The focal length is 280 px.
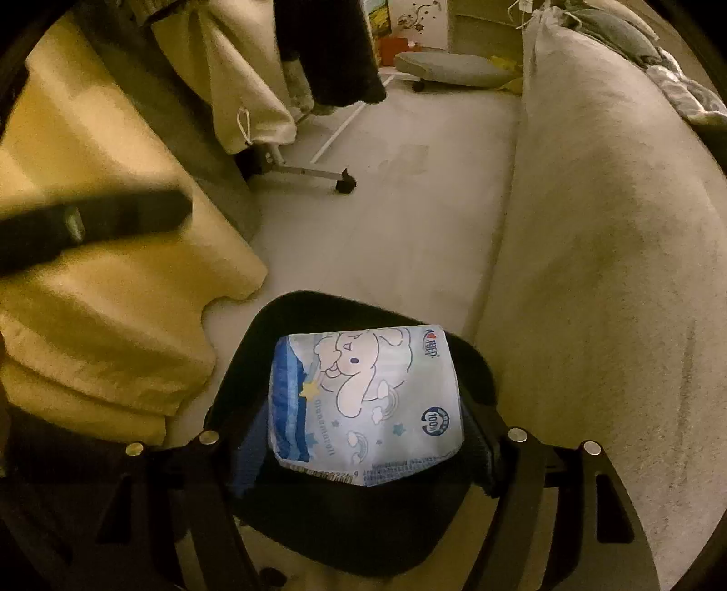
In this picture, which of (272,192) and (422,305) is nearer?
(422,305)

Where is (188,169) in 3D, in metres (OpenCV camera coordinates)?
(-0.340, -0.267, 0.421)

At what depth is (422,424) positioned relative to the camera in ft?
0.30

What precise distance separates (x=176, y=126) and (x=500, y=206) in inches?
27.45

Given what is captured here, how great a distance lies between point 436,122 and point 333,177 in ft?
1.39

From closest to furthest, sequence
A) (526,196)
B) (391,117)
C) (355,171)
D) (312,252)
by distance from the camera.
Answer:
(526,196) < (312,252) < (355,171) < (391,117)

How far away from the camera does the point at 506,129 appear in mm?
682

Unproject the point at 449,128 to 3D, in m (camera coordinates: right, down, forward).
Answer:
(0.268, -0.548, 0.704)

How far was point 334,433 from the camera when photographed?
3.67 inches

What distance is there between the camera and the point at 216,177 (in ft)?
1.58

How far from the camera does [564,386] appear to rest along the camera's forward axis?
4.59 inches

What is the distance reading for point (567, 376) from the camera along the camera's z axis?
0.12 m

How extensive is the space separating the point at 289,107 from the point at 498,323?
0.43 metres

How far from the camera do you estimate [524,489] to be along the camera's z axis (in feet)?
0.16

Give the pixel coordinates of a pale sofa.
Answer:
(604, 254)

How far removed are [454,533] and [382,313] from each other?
17.8 centimetres

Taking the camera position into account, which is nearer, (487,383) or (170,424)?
(487,383)

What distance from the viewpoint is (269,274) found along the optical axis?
23.03 inches
